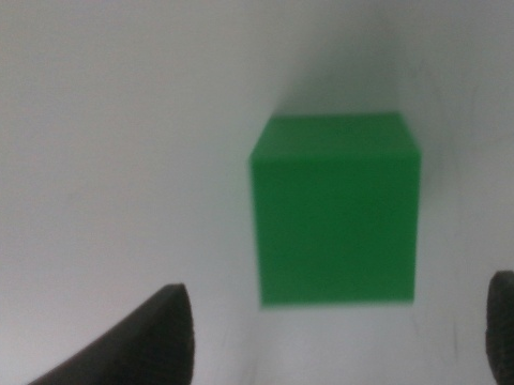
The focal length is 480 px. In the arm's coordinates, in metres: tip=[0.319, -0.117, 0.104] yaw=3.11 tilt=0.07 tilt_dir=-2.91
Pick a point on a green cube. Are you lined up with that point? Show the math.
Green cube: at (336, 209)
Going straight down, the gripper lands at: (335, 268)
Gap right in the image ≈ 0.001 m
Gap up in the image ≈ 0.018 m
Image right, in the arm's axes = (cos(yaw), sin(yaw)) = (cos(3.11), sin(3.11)) = (-1.000, 0.032)
Image up, in the arm's axes = (-sin(yaw), cos(yaw)) = (-0.032, -1.000)
Move = gap right * image right + gap up * image up = 0.001 * (-1.000, 0.032) + 0.018 * (-0.032, -1.000) = (-0.002, -0.018) m
New position = tip + move = (0.319, -0.117) + (-0.002, -0.018) = (0.317, -0.135) m
Distance to move = sqrt((-0.002)^2 + (-0.018)^2) = 0.018 m
Lined up (within 0.02 m)? 0.018 < 0.02, so yes
